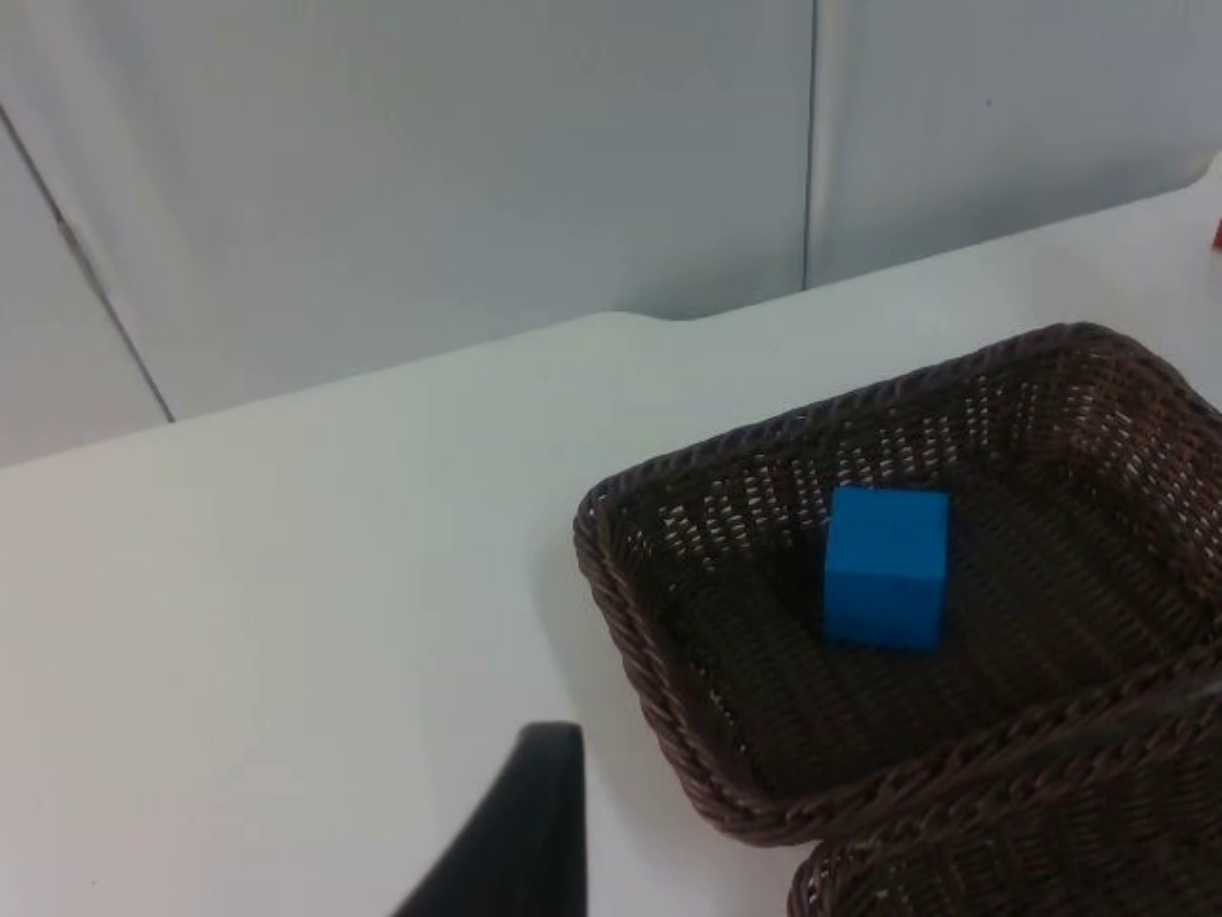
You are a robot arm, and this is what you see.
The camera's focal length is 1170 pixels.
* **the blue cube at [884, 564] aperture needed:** 4.9 cm
